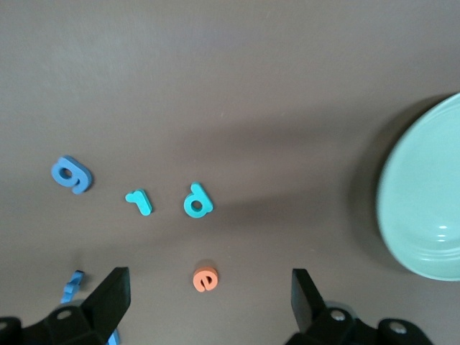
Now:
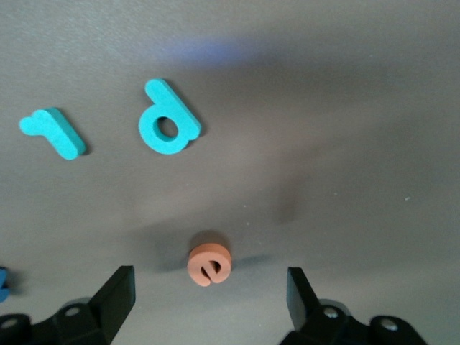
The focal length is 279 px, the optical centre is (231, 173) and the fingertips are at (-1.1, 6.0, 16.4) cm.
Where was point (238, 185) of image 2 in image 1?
[227, 236]
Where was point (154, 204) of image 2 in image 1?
[181, 242]
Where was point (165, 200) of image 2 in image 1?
[187, 241]
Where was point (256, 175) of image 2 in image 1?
[237, 231]
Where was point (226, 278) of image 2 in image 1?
[214, 287]
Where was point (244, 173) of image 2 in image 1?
[231, 230]
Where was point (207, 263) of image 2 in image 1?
[204, 277]
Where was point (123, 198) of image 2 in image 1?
[166, 237]
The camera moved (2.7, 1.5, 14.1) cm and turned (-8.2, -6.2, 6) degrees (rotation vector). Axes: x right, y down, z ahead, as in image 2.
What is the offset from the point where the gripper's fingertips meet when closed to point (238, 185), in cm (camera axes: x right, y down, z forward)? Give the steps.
In image 1: (227, 236)
Lens distortion: small
Without the rotation = (227, 236) rotated by (8.2, 6.2, -6) degrees = (261, 194)
Disparity in x = 261 − 238 = 23 px
Pixels from centre = 261 − 231 = 30 px
Depth = (focal length × move right − pixels from centre × move ahead) / disparity = (279 × 2.7 − 30 × 14.1) / 23 = (753.3 − 423) / 23 = 330.3 / 23 = 14.4 cm
Right of the camera = (x − centre x) × depth / focal length = (238 − 231) × 14.4 / 279 = 0.4 cm
Down from the camera = (y − centre y) × depth / focal length = (185 − 173) × 14.4 / 279 = 0.6 cm
Offset = (right, down, depth) − fingertips = (0.4, 0.6, 14.4) − (-1.1, 6.0, 16.4) = (1.5, -5.4, -2.0) cm
Would closing now pinch that exact spot? no
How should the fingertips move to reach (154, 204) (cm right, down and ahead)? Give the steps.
In image 1: (181, 242)
Lens distortion: small
Without the rotation = (181, 242) rotated by (8.2, 6.2, -6) degrees = (218, 203)
Disparity in x = 218 − 154 = 64 px
Pixels from centre = 218 − 231 = -13 px
Depth = (focal length × move right − pixels from centre × move ahead) / disparity = (279 × 2.7 − (-13) × 14.1) / 64 = (753.3 − (-183.3)) / 64 = 936.6 / 64 = 14.6 cm
Right of the camera = (x − centre x) × depth / focal length = (154 − 231) × 14.6 / 279 = -4.0 cm
Down from the camera = (y − centre y) × depth / focal length = (204 − 173) × 14.6 / 279 = 1.6 cm
Offset = (right, down, depth) − fingertips = (-4.0, 1.6, 14.6) − (-1.1, 6.0, 16.4) = (-2.9, -4.4, -1.8) cm
Would closing now pinch that exact spot? no
